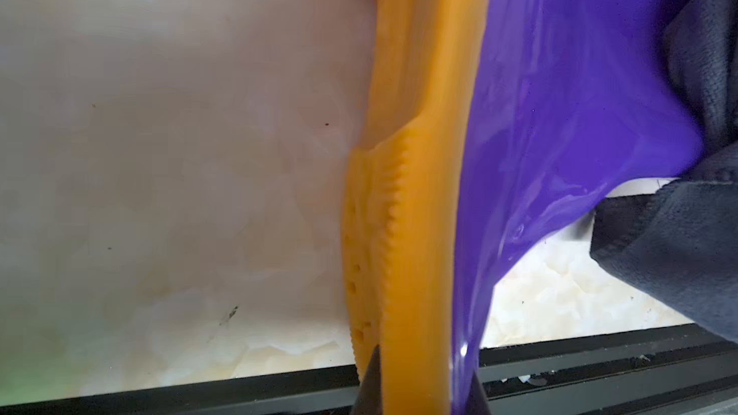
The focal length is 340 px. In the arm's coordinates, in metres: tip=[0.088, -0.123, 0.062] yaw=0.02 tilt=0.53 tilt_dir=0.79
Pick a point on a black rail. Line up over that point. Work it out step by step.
Black rail: pixel (606, 355)
Where the gripper would land: (363, 289)
Gap right in the image ≈ 0.150 m
Gap up in the image ≈ -0.064 m
Image right, in the arm's axes = (cos(yaw), sin(yaw)) = (cos(0.02), sin(0.02)) = (1.000, 0.020)
Image up, in the arm's axes = (-sin(yaw), cos(yaw)) = (-0.020, 1.000)
Move = gap right × image right + gap up × image up = 0.150 × (1.000, 0.020) + (-0.064) × (-0.020, 1.000) = (0.151, -0.061) m
New position = tip + move = (0.088, -0.123) + (0.151, -0.061) = (0.239, -0.184) m
Length of the move = √(0.151² + (-0.061)²) = 0.163 m
Already lined up (within 0.02 m)? 0.163 ≥ 0.02, so no
